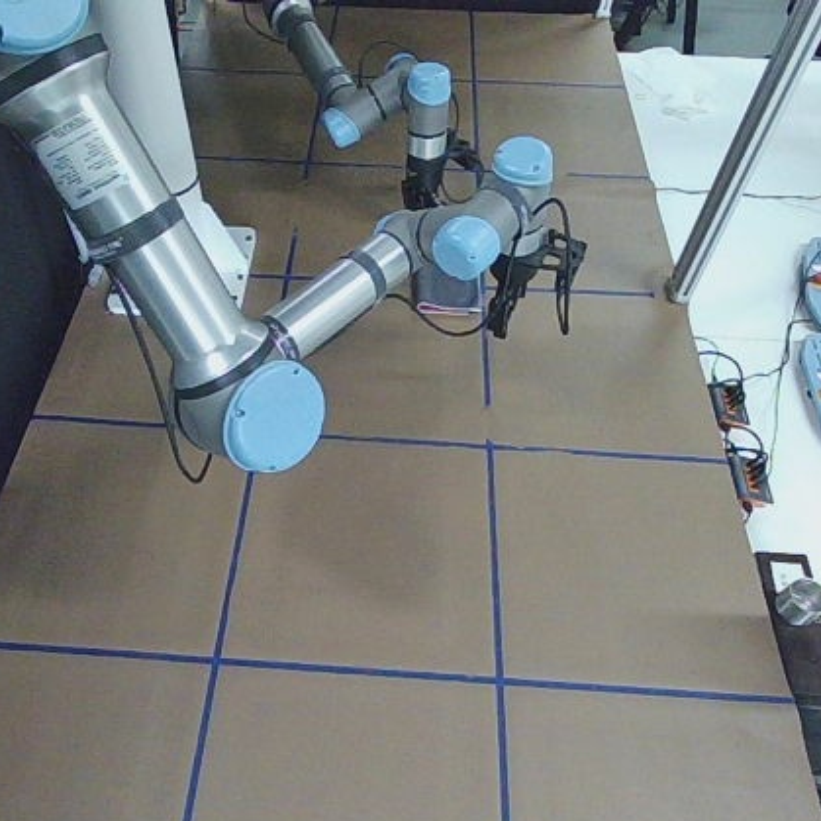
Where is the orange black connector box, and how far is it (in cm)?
(727, 396), 138.3 cm
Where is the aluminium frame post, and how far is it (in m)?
(798, 36), 1.025 m
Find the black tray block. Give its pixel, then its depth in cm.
(808, 655), 106.6 cm
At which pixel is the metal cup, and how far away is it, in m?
(798, 602), 1.084 m
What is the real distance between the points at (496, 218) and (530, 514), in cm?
47.9
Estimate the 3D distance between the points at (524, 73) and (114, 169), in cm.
169.9
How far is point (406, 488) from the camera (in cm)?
119.2
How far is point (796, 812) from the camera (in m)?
0.910
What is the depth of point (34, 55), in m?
0.546
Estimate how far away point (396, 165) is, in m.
1.707
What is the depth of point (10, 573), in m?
1.096
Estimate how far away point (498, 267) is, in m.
1.066
